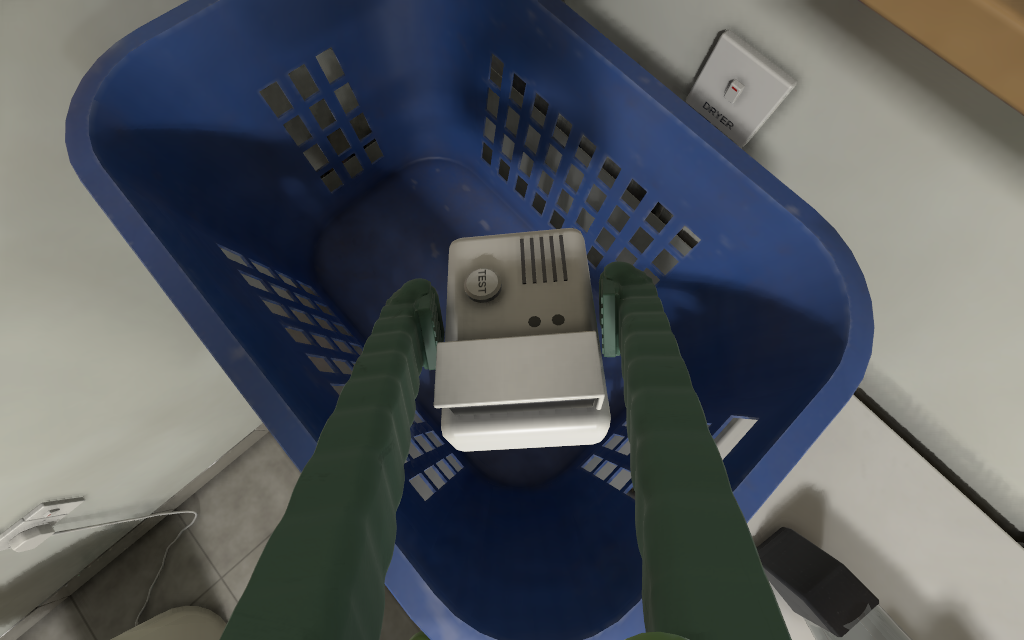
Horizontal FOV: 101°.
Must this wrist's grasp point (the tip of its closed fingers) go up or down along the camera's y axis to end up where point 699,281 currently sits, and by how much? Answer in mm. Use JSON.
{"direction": "up", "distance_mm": 32}

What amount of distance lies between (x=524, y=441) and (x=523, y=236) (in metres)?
0.113

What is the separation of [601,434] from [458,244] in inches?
5.10

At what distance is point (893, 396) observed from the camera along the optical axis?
0.561 metres

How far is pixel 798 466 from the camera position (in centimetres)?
52.7

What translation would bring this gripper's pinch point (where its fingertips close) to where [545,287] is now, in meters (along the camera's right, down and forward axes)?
(0.014, -0.011, -0.011)

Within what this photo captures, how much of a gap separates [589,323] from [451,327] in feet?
0.231

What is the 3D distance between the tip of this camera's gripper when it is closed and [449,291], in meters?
0.039

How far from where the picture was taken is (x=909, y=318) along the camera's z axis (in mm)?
469

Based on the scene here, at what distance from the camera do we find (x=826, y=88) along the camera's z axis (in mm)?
381

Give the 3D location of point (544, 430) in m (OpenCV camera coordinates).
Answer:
(0.015, 0.050, 0.190)

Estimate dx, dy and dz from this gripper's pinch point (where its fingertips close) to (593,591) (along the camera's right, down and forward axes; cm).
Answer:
(4.9, 18.3, 4.0)

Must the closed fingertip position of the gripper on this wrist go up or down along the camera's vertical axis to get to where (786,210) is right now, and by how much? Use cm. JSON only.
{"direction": "up", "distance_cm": 7.6}

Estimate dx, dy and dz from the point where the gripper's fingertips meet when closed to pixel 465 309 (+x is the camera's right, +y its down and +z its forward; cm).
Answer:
(-2.9, 0.1, -1.2)

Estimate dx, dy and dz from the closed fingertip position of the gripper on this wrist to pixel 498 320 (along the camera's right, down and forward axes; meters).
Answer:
(-0.011, 0.007, -0.018)

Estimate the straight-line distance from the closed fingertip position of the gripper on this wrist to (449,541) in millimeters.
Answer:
189

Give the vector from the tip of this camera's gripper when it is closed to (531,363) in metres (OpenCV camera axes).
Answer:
(0.004, 0.025, -0.054)

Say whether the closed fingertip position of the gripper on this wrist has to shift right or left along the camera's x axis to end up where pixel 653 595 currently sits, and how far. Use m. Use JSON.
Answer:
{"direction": "right", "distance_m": 0.019}

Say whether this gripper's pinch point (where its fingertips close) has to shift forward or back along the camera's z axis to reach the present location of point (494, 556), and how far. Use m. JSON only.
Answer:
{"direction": "forward", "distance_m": 0.093}

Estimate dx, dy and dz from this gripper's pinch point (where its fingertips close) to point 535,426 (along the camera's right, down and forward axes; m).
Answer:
(0.006, 0.055, -0.044)
